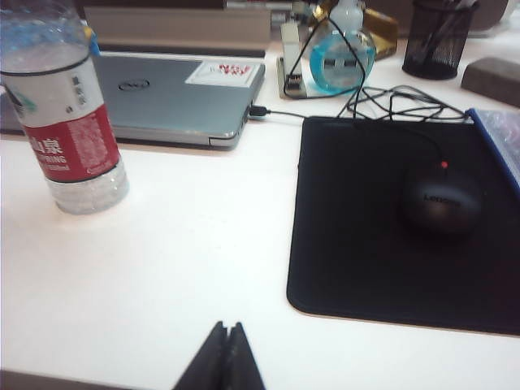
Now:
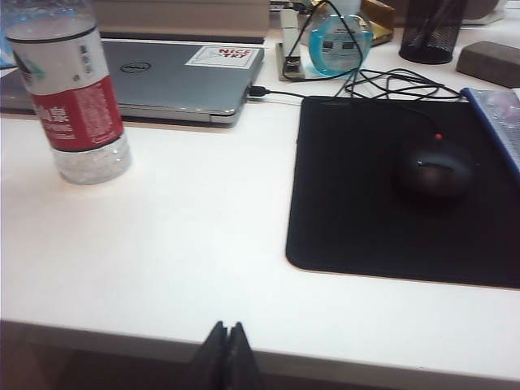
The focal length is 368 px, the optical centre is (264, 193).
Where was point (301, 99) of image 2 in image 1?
[302, 119]
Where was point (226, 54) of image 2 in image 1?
[226, 71]
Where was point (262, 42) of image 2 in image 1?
[262, 56]
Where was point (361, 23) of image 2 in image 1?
[364, 39]
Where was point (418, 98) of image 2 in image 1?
[423, 119]
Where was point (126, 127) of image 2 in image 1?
[123, 152]
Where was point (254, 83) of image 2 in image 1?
[255, 102]
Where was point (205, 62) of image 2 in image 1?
[205, 79]
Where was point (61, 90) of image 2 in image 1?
[54, 122]
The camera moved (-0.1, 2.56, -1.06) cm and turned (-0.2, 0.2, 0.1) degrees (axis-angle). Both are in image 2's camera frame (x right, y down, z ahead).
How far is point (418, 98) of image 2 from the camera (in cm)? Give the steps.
Same point in image 1: (423, 119)
Lens distortion: small
Without the rotation = (423, 119) rotated by (0.2, -0.2, -0.1) degrees = (421, 117)
Shift in y = 117 - 98 = 19 px
Pixels from centre = 117 - 193 = -76 px
Depth = (focal length * move down - pixels from centre * move ahead) / shift = (368 * 2.56 - (-76) * (-1.06)) / 19 = (942.08 - 80.56) / 19 = 861.52 / 19 = 45.3 cm
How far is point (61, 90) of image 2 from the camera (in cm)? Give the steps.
Same point in image 1: (54, 122)
Lens distortion: small
Without the rotation = (54, 122) rotated by (0.2, -0.2, -0.1) degrees = (52, 121)
Shift in y = 121 - 90 = 31 px
Pixels from centre = 121 - 193 = -72 px
Depth = (focal length * move down - pixels from centre * move ahead) / shift = (368 * 2.56 - (-72) * (-1.06)) / 31 = (942.08 - 76.32) / 31 = 865.76 / 31 = 27.9 cm
